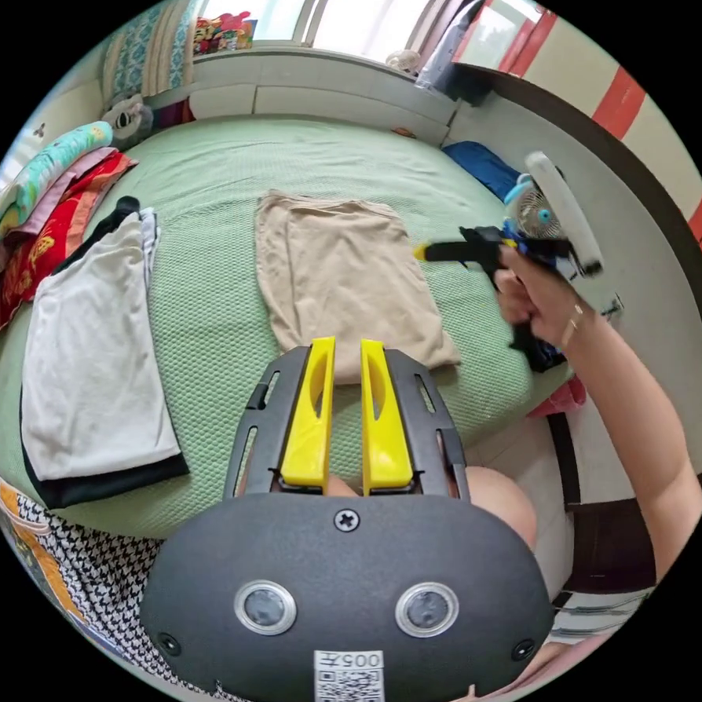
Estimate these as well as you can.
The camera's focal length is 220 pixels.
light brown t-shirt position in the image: (340, 280)
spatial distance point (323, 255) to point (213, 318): 21 cm
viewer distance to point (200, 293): 28 cm
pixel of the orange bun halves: not in frame
